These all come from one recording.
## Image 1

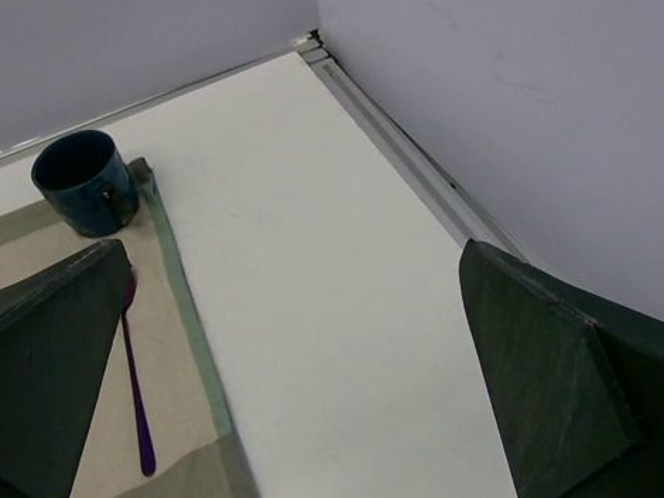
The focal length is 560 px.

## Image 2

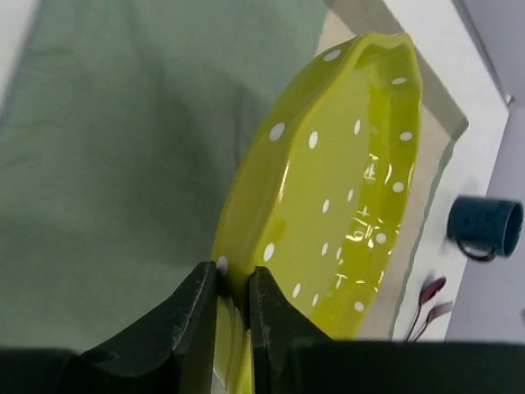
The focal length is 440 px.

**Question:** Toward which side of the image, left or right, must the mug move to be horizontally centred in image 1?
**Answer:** Right.

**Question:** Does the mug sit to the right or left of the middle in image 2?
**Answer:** Right.

